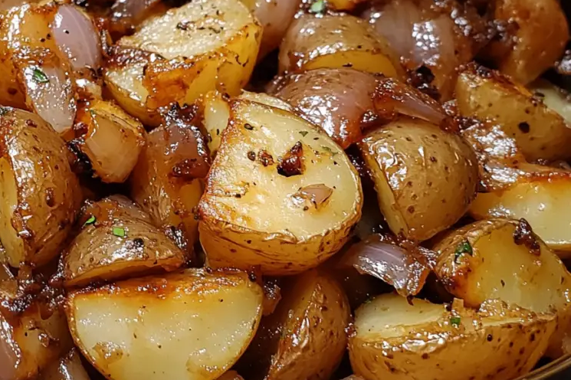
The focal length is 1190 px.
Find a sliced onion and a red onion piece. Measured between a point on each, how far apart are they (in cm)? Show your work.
Sliced onion: at (392, 263), depth: about 31.0 cm
Red onion piece: at (77, 37), depth: about 35.0 cm
Gap in the image plane: about 10.5 cm
Depth gap = 35.0 - 31.0 = 4.0 cm
Total distance = sqrt(gap in the image plane^2 + depth gap^2) = sqrt(10.5^2 + 4.0^2) = 11.2 cm
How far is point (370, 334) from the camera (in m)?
0.303
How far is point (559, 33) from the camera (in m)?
0.395
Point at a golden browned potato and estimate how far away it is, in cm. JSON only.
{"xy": [444, 348], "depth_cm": 28.9}
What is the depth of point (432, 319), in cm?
29.7
